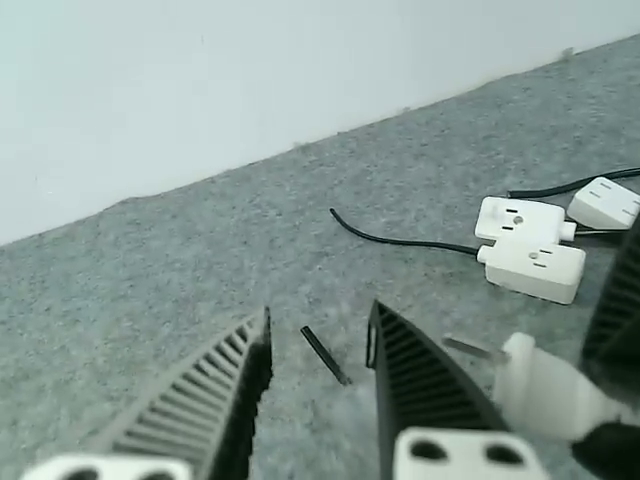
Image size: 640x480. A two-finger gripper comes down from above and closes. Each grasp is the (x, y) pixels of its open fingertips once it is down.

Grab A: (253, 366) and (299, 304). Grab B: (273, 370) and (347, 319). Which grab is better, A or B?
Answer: B

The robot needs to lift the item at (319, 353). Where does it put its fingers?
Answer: [[305, 373], [343, 344]]

